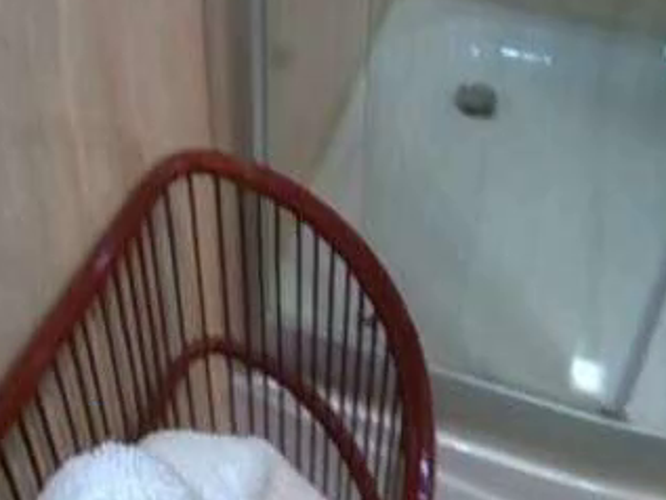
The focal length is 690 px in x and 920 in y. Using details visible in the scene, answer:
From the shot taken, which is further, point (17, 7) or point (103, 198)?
point (103, 198)

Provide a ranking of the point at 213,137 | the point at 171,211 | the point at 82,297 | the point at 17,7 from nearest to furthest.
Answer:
the point at 17,7 → the point at 82,297 → the point at 171,211 → the point at 213,137

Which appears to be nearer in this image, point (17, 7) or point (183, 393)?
point (17, 7)

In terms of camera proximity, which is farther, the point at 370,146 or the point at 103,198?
the point at 370,146

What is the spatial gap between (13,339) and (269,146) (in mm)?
277

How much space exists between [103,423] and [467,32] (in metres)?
0.34

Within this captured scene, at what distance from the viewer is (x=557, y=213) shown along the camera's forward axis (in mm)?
572

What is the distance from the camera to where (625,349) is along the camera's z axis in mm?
608

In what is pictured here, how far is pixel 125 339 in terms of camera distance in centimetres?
48.7

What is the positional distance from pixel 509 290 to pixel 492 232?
0.05 m

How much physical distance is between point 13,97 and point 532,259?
41.6 cm

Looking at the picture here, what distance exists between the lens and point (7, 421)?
1.194ft

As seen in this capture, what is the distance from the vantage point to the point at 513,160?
1.848 feet

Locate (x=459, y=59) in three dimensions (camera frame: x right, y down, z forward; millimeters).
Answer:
(94, -106, 541)

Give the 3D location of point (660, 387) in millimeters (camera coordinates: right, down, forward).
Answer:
(292, 93, 622)

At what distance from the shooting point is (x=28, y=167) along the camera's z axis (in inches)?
14.68

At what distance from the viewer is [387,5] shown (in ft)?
1.76

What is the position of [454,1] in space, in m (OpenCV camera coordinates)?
(0.088, -0.135, 0.524)

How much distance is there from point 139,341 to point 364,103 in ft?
0.75

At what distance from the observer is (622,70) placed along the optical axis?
0.52m

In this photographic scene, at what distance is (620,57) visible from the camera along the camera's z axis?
51.3cm

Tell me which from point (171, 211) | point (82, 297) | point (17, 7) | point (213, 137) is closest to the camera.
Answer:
point (17, 7)
